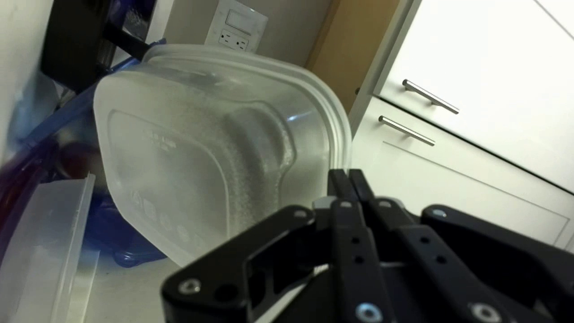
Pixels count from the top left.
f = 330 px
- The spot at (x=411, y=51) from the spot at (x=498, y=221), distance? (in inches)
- 21.8 inches.
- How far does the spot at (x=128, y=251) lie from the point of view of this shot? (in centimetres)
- 48.1 centimetres.
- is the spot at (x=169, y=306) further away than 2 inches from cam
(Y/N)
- Y.
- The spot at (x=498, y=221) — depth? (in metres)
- 0.854 metres.
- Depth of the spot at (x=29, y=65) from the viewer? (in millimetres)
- 293 millimetres.
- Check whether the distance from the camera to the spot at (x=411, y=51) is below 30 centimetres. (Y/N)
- N.
